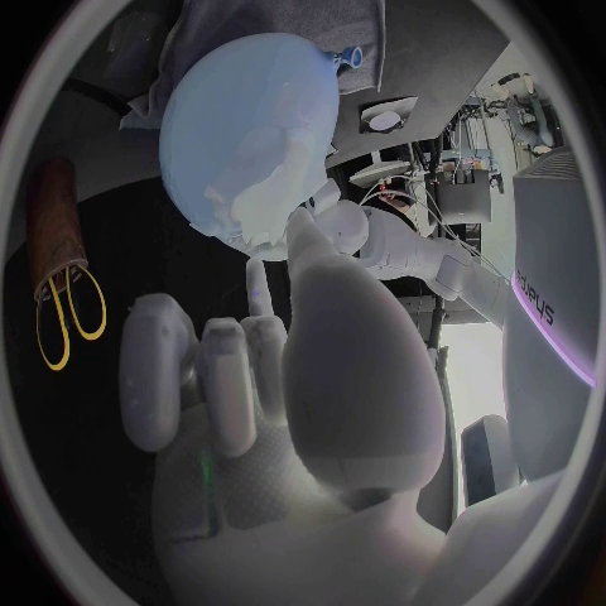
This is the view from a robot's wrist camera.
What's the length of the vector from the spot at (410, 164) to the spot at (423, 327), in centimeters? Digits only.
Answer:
151.7
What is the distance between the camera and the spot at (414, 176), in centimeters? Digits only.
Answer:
108.5
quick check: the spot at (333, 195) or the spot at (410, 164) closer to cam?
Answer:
spot at (333, 195)
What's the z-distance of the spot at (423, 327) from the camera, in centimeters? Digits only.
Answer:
178.6
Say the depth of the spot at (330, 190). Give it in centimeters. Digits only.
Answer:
25.2
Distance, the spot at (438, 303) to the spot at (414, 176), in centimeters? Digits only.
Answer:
106.8
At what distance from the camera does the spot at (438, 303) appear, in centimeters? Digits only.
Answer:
58.2
